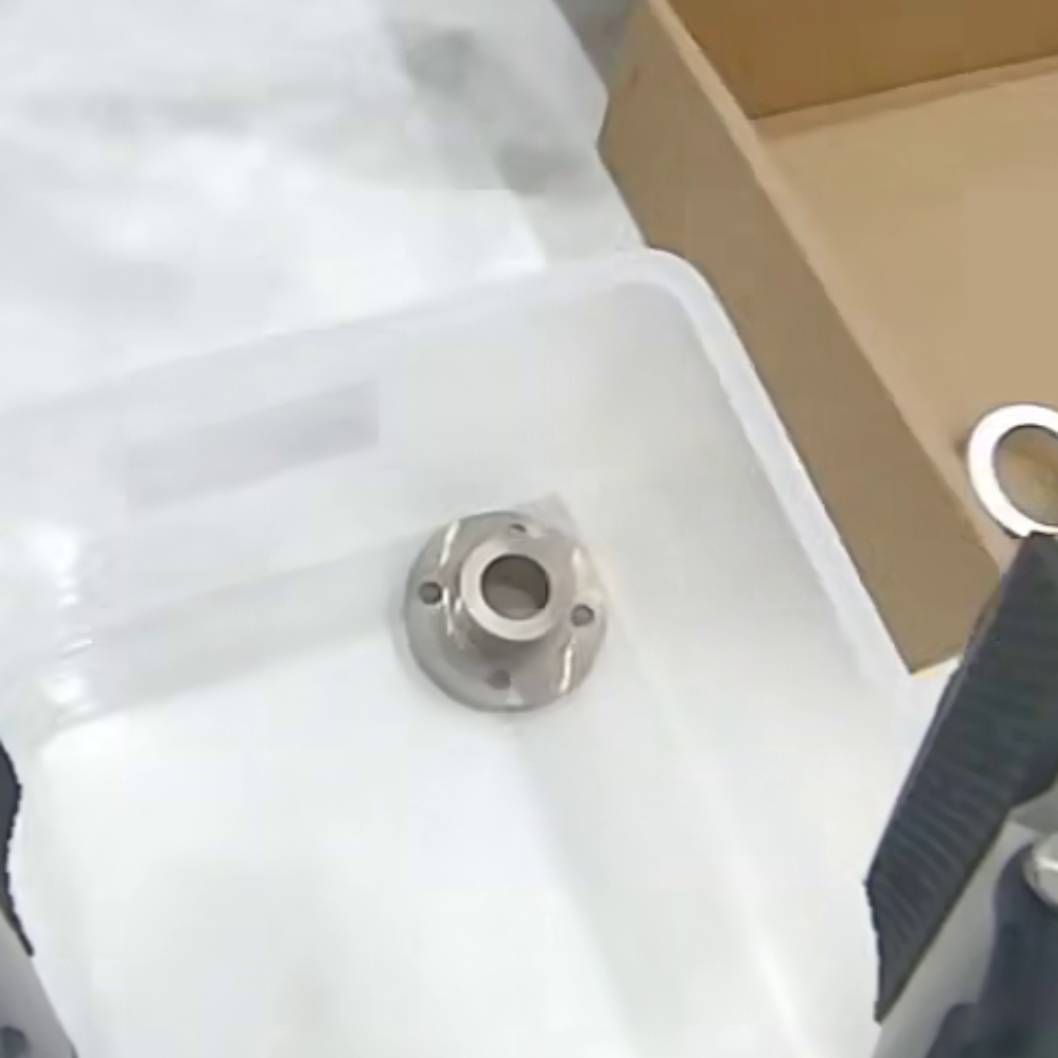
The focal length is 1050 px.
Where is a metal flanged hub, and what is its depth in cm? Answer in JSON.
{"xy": [502, 611], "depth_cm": 28.5}
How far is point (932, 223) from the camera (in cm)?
37.0
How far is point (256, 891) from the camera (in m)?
0.26
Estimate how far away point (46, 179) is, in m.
0.33
